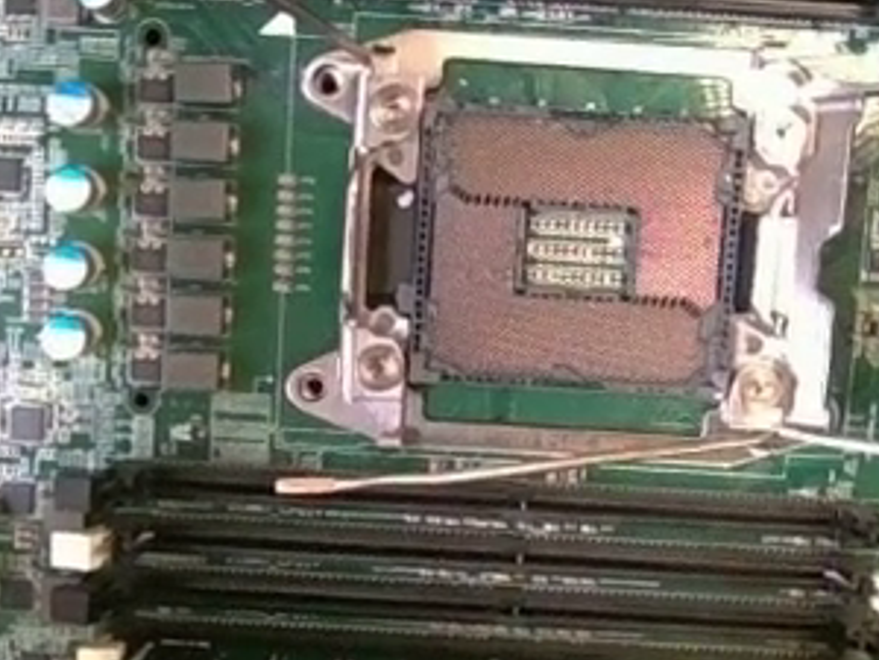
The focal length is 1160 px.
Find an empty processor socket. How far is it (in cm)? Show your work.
Pixel: (575, 253)
Endpoints: (423, 240), (731, 255)
Apparent size = √((731 - 423)² + (255 - 240)²) = 308 px
True size ≈ 5.6 cm
Depth = focal length · true size / apparent size = 1160 · 5.6 / 308 = 21.1 cm
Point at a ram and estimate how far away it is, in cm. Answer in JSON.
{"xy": [484, 652], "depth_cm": 21.9}
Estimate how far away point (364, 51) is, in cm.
20.2
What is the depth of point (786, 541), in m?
0.22
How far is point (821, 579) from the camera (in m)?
0.22
